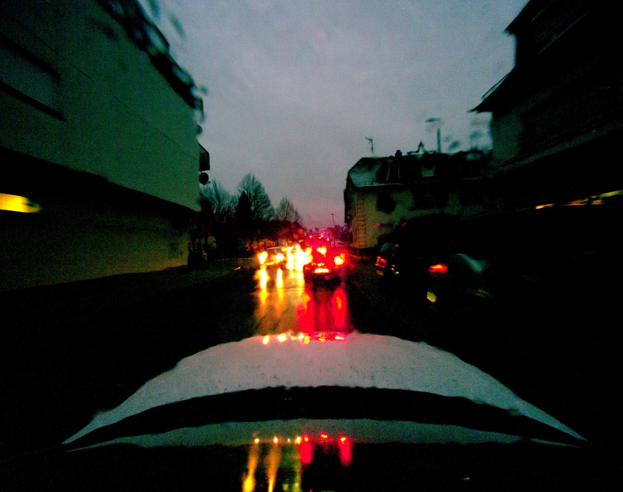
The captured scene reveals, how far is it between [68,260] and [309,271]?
25.6 feet

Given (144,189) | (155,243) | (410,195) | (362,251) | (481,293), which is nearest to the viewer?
(481,293)

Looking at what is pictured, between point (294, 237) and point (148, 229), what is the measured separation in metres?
66.8

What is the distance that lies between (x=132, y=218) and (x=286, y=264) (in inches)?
388

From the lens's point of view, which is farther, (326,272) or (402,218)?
(402,218)

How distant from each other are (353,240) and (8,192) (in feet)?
83.5

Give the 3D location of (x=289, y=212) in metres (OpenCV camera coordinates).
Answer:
(-6.15, -7.31, 53.89)

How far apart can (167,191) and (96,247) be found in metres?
3.84

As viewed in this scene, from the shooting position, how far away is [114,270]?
872 cm

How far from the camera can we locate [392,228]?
21.5 metres

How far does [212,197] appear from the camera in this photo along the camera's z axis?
1726cm

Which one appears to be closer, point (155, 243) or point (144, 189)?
point (144, 189)

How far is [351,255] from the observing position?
2439 centimetres

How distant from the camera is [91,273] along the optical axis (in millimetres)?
7815

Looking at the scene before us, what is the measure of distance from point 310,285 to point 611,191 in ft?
31.7

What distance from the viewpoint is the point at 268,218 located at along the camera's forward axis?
33420 millimetres

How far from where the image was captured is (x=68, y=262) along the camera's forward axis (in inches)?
279

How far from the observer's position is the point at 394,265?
7561 mm

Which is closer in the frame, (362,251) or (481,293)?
(481,293)

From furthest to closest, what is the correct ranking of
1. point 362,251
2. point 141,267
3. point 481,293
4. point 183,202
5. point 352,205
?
point 352,205, point 362,251, point 183,202, point 141,267, point 481,293

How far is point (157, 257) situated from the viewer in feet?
36.7

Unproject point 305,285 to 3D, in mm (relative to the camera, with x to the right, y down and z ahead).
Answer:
(-421, 1641, 9560)

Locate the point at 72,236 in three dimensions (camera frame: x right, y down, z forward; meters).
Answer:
(-7.59, -0.23, 7.26)
